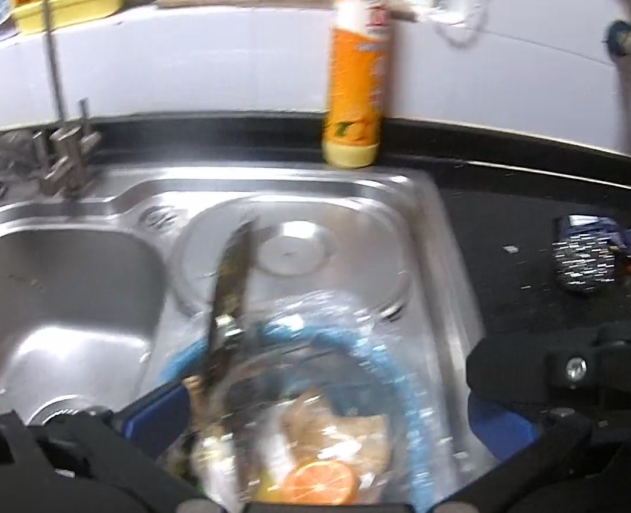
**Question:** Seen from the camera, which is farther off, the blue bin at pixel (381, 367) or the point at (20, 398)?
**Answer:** The point at (20, 398), by depth.

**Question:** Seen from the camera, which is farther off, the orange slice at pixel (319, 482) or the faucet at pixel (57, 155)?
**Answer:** The faucet, by depth.

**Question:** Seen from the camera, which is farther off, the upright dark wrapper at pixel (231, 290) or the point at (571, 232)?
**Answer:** The point at (571, 232), by depth.

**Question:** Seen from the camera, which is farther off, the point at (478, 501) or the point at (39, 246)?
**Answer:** The point at (39, 246), by depth.

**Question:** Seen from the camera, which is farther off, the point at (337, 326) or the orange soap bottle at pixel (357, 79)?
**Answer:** The orange soap bottle at pixel (357, 79), by depth.

